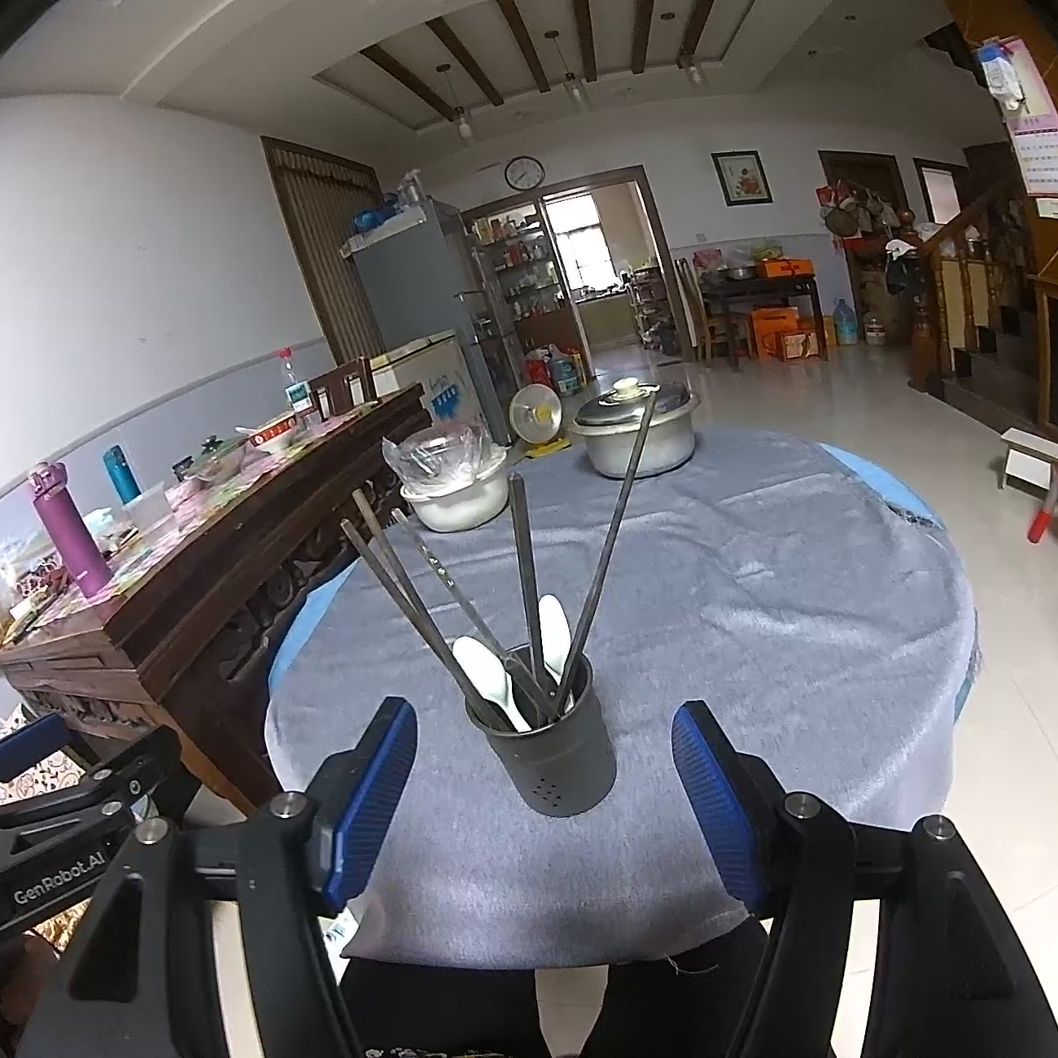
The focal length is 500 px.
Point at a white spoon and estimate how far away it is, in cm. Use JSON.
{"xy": [556, 637], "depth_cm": 31.3}
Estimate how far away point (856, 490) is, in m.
0.554
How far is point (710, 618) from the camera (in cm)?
45.0
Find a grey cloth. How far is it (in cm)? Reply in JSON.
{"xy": [764, 589], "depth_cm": 45.8}
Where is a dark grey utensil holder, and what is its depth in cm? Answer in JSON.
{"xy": [561, 766], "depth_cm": 28.7}
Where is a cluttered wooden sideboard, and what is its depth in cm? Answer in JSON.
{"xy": [181, 652], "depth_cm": 47.7}
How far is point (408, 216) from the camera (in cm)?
248.3
